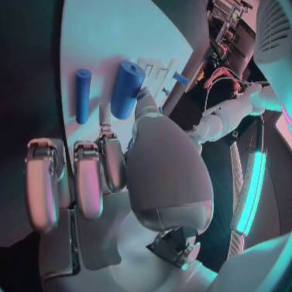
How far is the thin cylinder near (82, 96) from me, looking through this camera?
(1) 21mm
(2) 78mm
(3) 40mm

(2) 78mm

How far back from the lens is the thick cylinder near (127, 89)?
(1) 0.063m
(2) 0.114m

(2) 0.114m

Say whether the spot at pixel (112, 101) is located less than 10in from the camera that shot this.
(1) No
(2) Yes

(2) Yes

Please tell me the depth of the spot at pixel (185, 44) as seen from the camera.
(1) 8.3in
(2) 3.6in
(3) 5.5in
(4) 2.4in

(1) 8.3in

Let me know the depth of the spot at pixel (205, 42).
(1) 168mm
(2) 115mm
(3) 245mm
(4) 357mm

(4) 357mm

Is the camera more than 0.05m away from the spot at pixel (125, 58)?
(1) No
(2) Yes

(2) Yes

